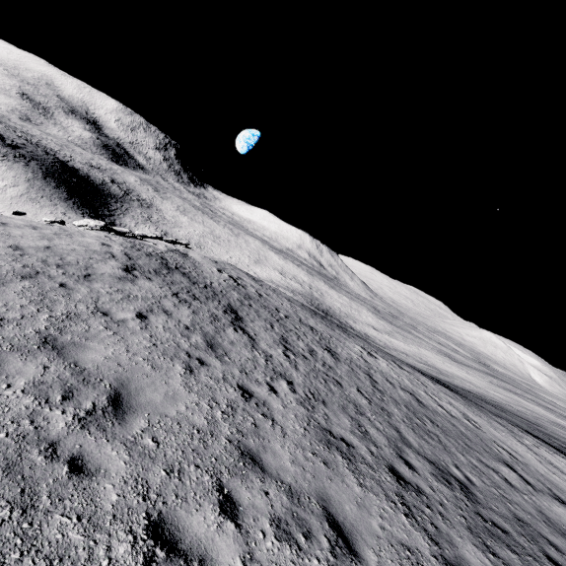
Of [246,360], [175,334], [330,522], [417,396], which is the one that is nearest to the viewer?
[330,522]

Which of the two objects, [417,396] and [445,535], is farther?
[417,396]

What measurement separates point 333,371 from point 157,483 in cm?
933

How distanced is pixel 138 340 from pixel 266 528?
491 cm

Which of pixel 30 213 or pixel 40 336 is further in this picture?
pixel 30 213

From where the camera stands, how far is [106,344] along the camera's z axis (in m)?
6.80

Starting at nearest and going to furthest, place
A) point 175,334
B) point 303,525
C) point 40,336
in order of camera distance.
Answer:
point 303,525, point 40,336, point 175,334

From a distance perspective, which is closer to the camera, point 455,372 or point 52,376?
point 52,376

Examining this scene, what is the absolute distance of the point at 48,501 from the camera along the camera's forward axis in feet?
11.5

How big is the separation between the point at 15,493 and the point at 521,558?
937cm

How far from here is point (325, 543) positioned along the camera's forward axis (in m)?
4.68

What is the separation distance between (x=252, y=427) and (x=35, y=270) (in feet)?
22.8

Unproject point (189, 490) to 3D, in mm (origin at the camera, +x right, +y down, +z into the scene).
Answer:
(-1273, 2863, 4443)

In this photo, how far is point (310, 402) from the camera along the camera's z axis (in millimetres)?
8936

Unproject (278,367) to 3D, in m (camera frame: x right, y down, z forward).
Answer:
(-0.12, 2.75, 10.29)

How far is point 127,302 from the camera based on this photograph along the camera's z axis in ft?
30.8

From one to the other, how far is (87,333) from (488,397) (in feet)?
176

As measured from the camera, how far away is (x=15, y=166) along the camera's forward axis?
63.6m

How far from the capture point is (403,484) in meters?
7.25

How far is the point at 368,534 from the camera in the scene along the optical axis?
5.25 m

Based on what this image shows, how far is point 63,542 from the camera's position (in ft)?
10.6

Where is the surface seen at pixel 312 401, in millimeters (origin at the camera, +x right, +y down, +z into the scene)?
(850, 3413, 9067)

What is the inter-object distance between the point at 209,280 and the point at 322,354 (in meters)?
7.37
